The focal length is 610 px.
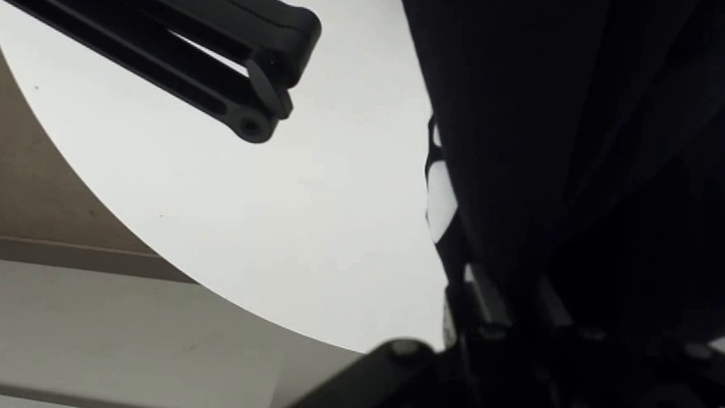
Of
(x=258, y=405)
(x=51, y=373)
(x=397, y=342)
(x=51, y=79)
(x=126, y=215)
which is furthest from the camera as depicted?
(x=51, y=373)

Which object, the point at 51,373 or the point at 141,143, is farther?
the point at 51,373

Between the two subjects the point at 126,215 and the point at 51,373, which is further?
the point at 51,373

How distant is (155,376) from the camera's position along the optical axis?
1903 millimetres

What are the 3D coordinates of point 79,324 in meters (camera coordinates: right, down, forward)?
(-0.975, 0.418, 2.123)

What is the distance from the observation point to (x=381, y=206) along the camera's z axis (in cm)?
71.4

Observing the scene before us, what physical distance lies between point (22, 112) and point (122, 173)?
133.4 cm

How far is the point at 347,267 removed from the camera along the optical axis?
2.646 ft

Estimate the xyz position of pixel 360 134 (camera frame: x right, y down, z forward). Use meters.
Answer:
(-0.001, -0.073, 0.651)

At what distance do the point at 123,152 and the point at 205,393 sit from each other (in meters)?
1.254

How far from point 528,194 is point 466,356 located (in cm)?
5.0

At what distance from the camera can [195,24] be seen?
349mm

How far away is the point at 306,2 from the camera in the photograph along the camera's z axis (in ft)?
1.857

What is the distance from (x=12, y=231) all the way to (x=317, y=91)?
7.198ft

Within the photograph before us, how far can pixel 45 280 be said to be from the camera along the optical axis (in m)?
2.315

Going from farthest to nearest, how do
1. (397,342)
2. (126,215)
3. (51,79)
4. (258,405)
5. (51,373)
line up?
(51,373), (258,405), (126,215), (51,79), (397,342)

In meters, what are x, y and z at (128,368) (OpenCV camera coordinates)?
(-0.742, 0.525, 1.942)

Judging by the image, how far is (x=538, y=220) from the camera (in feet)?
0.499

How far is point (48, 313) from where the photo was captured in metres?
2.185

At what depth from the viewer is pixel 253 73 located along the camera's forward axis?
33.5 centimetres

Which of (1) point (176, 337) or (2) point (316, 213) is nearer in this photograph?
(2) point (316, 213)

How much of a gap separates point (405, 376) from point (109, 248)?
2.414 m

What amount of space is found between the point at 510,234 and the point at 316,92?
497 millimetres
